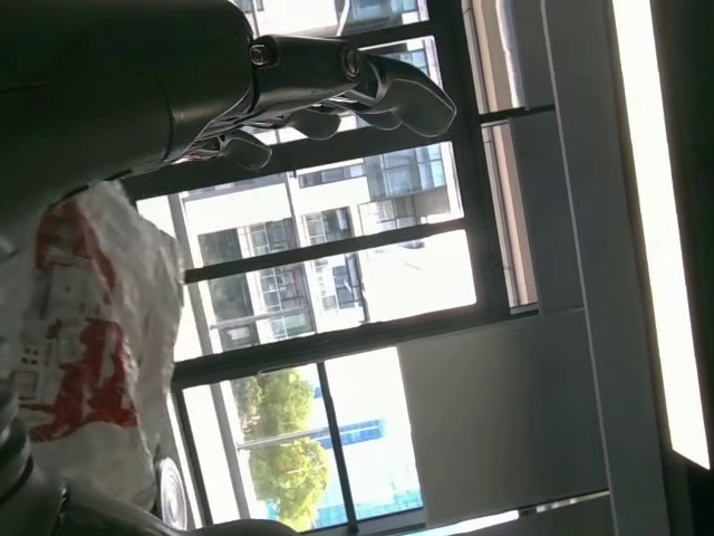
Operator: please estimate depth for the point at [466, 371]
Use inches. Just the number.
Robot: 132.4
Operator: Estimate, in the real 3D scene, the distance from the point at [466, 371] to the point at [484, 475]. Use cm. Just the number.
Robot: 73.3
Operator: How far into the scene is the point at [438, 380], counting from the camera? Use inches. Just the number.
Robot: 131.8
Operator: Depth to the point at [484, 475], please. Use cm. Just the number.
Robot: 339.0
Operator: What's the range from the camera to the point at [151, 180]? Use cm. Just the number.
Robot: 298.8
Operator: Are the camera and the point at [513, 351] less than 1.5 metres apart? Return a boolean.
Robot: False
